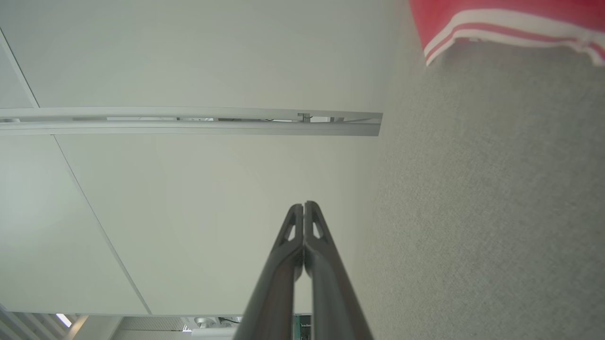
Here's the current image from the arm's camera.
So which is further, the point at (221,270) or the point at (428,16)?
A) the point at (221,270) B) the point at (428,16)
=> A) the point at (221,270)
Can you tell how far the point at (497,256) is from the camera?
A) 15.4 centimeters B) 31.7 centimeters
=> A) 15.4 centimeters
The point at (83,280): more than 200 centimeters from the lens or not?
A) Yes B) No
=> B) No
